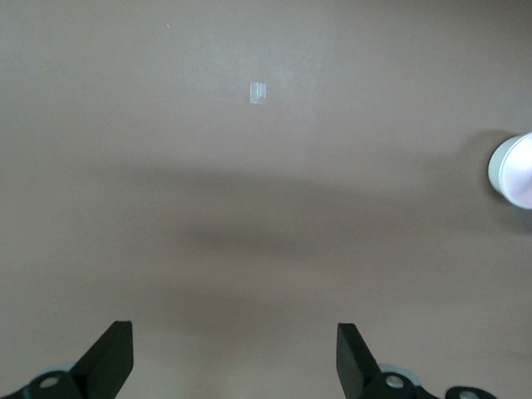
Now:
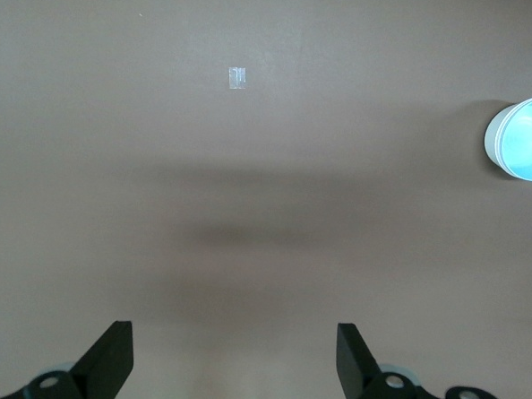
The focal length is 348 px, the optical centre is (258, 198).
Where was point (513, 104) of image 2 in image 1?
[518, 135]
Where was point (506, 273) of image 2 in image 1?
[503, 297]
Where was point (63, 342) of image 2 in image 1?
[61, 345]
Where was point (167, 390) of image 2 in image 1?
[164, 397]
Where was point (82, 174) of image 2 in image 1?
[96, 177]
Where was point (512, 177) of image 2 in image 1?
[513, 206]
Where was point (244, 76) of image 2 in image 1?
[264, 92]
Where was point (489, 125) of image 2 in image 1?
[494, 154]
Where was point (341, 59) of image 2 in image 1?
[359, 82]
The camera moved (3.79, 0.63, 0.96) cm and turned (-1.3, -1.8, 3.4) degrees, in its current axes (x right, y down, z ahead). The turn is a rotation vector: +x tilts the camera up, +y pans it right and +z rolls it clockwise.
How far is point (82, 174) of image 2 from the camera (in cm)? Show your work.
Match in image 1: (96, 177)
Lens distortion: small
Without the rotation = (96, 177) rotated by (1.3, 1.8, -3.4) degrees = (108, 179)
Shift in x = 108 - 82 = 26 px
Pixels from centre = 108 - 258 = -150 px
Depth = (focal length × move right - pixels from centre × move ahead) / shift = (348 × 3.79 - (-150) × 0.96) / 26 = (1318.92 - (-144)) / 26 = 1462.92 / 26 = 56.3 cm
